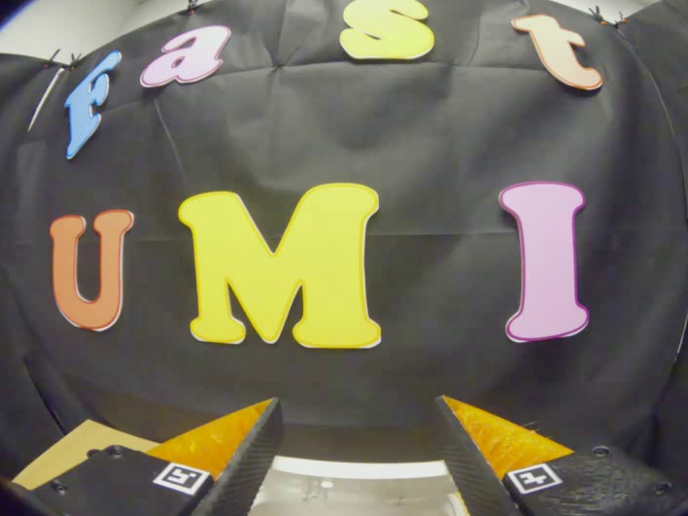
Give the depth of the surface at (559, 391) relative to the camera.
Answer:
Approximately 45.4 centimetres
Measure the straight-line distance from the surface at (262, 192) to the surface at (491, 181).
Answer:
Approximately 37.0 centimetres
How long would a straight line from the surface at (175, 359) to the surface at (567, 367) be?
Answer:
Approximately 75.8 centimetres
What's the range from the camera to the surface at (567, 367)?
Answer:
Approximately 44.5 centimetres
